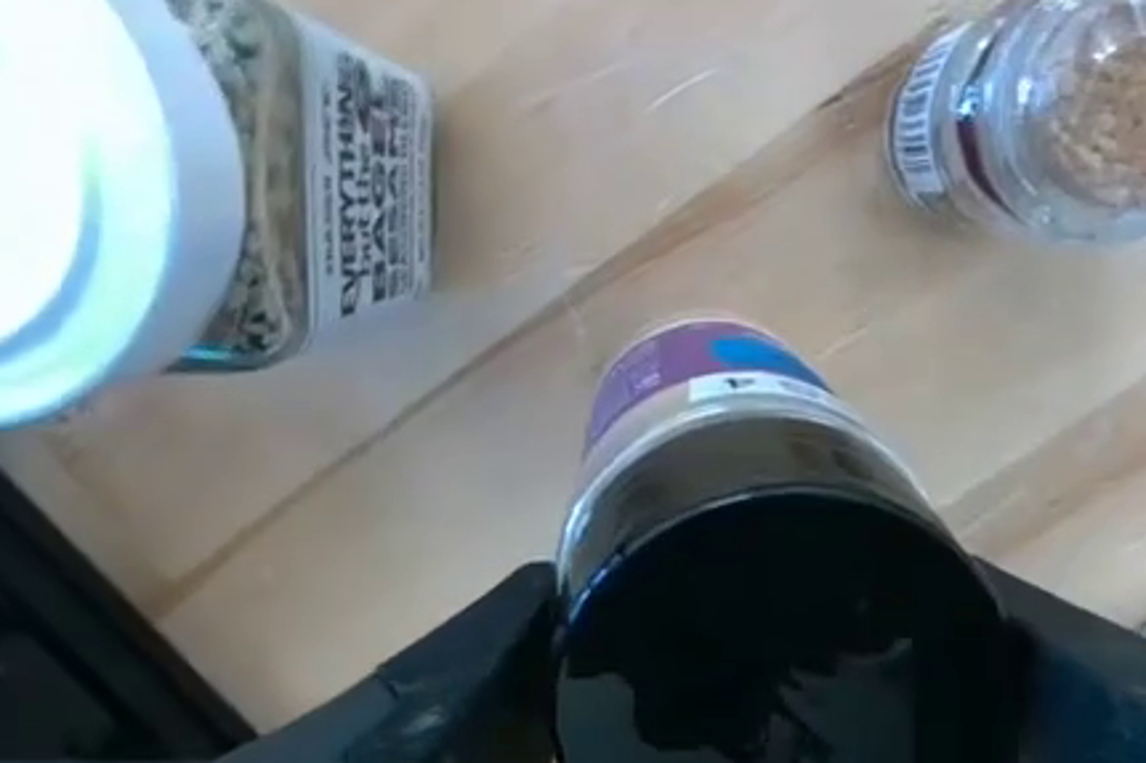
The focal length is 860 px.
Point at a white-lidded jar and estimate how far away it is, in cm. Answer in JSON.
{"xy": [27, 160], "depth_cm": 7.5}
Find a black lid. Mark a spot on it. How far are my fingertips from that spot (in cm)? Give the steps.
Where the fingertips would meet: pixel (743, 593), depth ≈ 11.0 cm
Black lid: pixel (783, 684), depth ≈ 8.3 cm
Forward = object depth − fingertip depth = 8.3 − 11.0 = -2.7 cm
Right of the fingertips ≈ 0.1 cm
Down from the fingertips ≈ 0.4 cm
Total distance = √(forward² + right² + down²) = √((-2.7)² + 0.1² + 0.4²) = 2.7 cm
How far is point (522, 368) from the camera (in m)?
0.188
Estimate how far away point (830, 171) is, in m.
0.178
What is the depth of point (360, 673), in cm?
21.1
